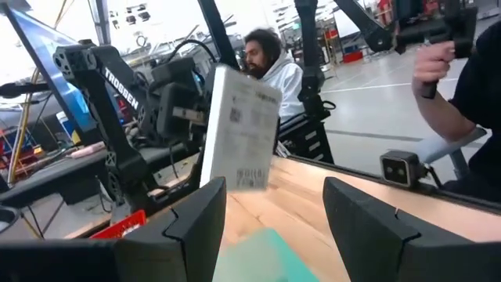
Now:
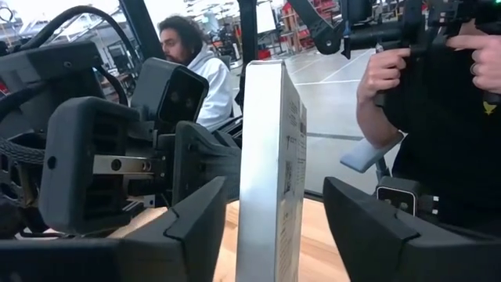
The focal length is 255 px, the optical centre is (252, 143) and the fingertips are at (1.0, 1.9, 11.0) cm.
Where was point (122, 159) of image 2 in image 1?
[186, 110]
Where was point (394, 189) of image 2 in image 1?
[392, 158]
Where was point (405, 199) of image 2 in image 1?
[402, 166]
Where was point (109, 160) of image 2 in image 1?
[180, 110]
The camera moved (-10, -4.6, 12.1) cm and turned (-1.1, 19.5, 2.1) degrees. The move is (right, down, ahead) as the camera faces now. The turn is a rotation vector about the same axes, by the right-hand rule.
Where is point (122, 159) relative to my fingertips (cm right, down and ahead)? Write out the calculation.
Match in image 1: (186, 110)
Lens distortion: small
With the camera's turn undone = (186, 110) rotated by (1.1, -19.5, -2.1) degrees = (78, 104)
Parallax in y = 104 − 159 = -55 px
Pixels from centre = 104 − 143 = -39 px
Depth = (focal length × move down − pixels from centre × move ahead) ÷ parallax = (255 × (-4.6) − (-39) × 12.1) ÷ (-55) = (-1173 − (-471.9)) ÷ (-55) = -701.1 ÷ (-55) = 12.7 cm
Right of the camera = (x − centre x) × depth ÷ focal length = (122 − 252) × 12.7 ÷ 255 = -6.5 cm
Down from the camera = (y − centre y) × depth ÷ focal length = (159 − 143) × 12.7 ÷ 255 = 0.8 cm
Offset = (right, down, depth) − fingertips = (-6.5, 0.8, 12.7) − (1.0, 1.9, 11.0) = (-7.5, -1.1, 1.7) cm
Between the fingers? no
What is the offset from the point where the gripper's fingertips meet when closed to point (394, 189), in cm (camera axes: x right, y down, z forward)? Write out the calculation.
Match in image 1: (392, 158)
Lens distortion: small
With the camera's turn undone = (392, 158) rotated by (1.1, -19.5, -2.1) degrees = (294, 149)
Parallax in x = 294 − 394 = -100 px
Pixels from centre = 294 − 252 = 42 px
Depth = (focal length × move right − pixels from centre × move ahead) ÷ parallax = (255 × (-10) − 42 × 12.1) ÷ (-100) = (-2550 − 508.2) ÷ (-100) = -3058.2 ÷ (-100) = 30.6 cm
Right of the camera ≈ 17.2 cm
Down from the camera ≈ 5.5 cm
Offset = (right, down, depth) − fingertips = (17.2, 5.5, 30.6) − (1.0, 1.9, 11.0) = (16.2, 3.6, 19.6) cm
Between the fingers? no
